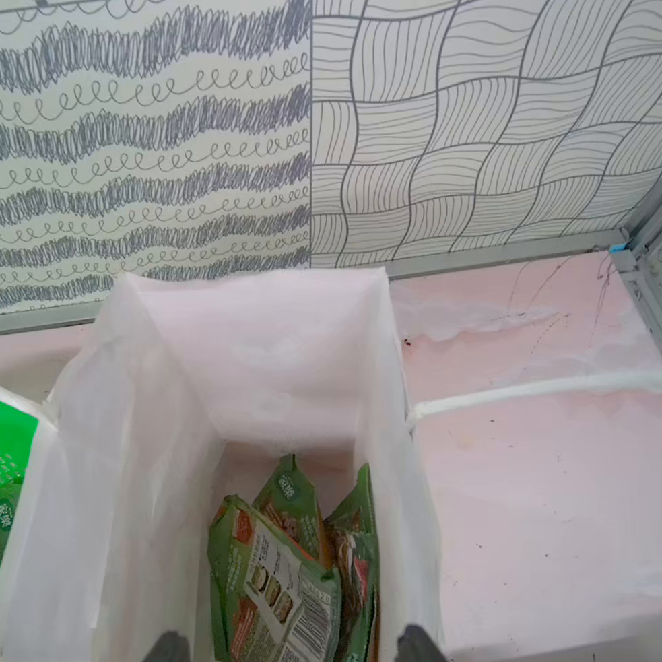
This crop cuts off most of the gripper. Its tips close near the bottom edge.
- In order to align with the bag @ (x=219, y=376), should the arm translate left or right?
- Pretty sure it's left.
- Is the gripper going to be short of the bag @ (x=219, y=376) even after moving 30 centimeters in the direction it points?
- No
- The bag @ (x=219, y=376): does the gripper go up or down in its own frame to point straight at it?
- It's down.
